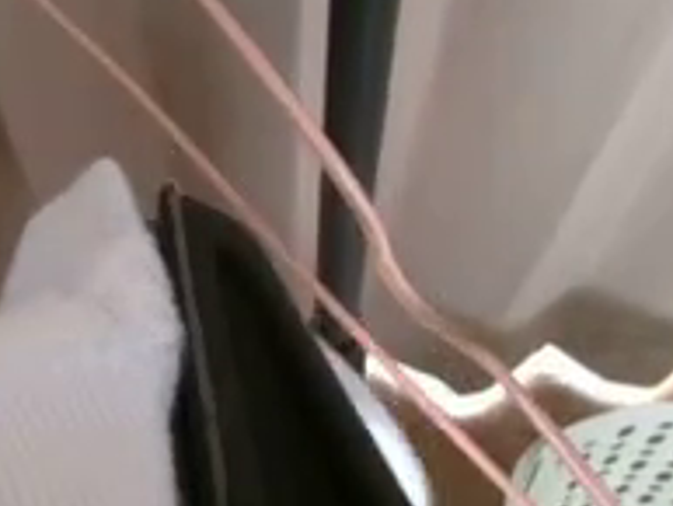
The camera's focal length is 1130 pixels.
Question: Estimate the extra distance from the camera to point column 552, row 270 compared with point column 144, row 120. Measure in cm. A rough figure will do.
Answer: 27 centimeters

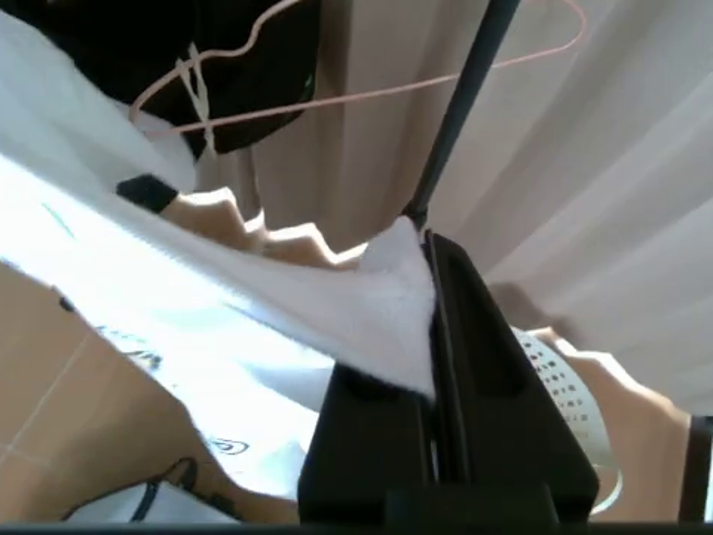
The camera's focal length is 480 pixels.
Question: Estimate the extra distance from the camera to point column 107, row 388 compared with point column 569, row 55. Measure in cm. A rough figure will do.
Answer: 59 centimeters

